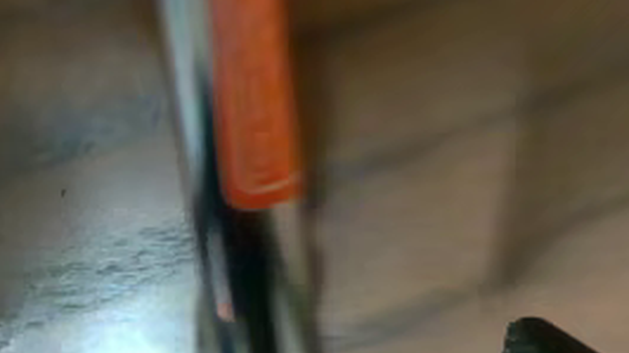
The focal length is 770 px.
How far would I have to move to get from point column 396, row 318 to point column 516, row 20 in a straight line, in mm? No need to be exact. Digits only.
43
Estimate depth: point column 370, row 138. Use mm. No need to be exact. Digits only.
95
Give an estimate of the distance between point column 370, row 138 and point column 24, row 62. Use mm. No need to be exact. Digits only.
42
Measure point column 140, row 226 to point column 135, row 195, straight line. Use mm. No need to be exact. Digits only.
4
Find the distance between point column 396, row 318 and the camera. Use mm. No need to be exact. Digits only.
110
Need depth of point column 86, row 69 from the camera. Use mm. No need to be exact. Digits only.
84
